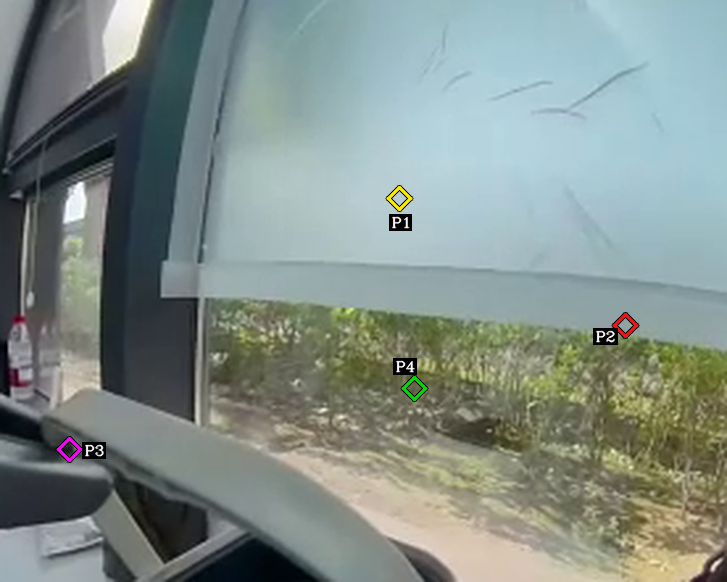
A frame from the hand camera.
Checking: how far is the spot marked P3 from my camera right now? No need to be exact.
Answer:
141 mm
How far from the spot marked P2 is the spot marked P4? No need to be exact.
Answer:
234 mm
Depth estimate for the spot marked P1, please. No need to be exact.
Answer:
422 mm
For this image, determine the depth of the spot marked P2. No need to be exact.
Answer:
299 mm
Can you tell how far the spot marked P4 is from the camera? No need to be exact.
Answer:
439 mm
